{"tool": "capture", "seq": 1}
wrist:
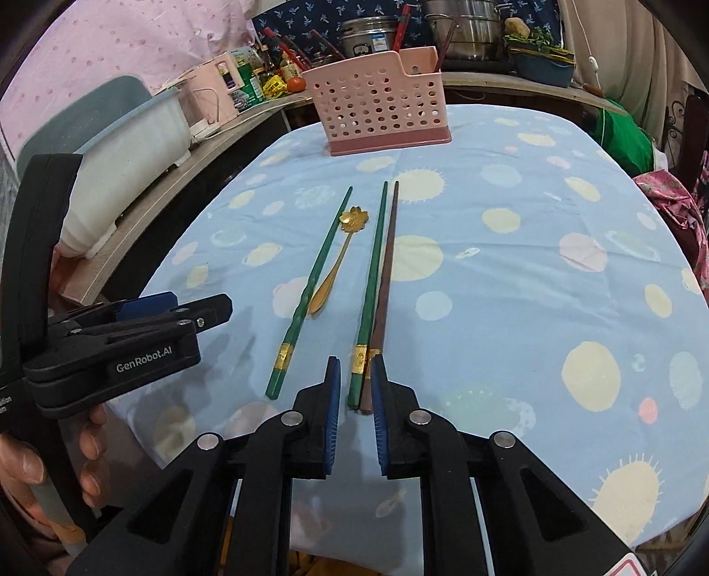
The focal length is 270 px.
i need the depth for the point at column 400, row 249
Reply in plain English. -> Maybe 219 millimetres.
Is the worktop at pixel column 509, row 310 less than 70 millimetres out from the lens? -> No.
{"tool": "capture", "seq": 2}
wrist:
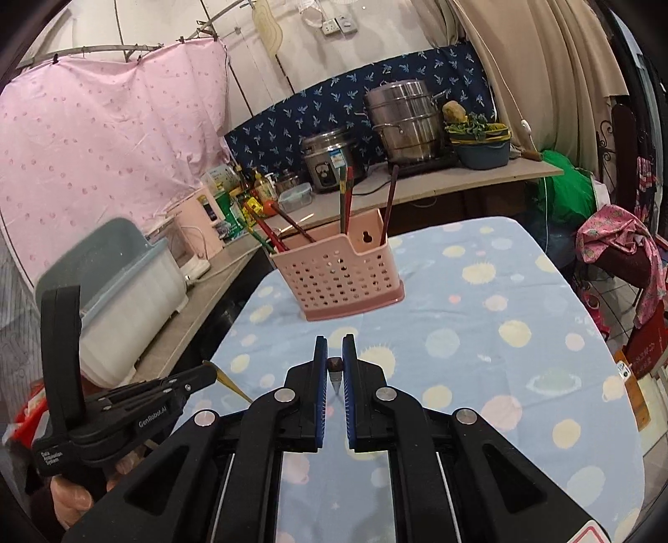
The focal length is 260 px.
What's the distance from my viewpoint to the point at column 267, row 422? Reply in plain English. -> Roughly 64 millimetres from the viewpoint.
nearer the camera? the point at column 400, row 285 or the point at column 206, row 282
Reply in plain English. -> the point at column 400, row 285
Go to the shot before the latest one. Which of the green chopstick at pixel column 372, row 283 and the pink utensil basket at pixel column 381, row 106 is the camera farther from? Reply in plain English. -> The more distant is the pink utensil basket.
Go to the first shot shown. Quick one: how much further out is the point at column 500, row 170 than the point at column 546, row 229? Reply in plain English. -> Depth difference is 66 millimetres.
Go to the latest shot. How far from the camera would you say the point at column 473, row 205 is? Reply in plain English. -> Around 822 millimetres.
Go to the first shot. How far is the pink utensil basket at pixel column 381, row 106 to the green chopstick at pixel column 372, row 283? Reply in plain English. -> Roughly 265 millimetres.
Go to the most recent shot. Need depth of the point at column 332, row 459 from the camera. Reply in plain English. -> 244 millimetres, roughly.
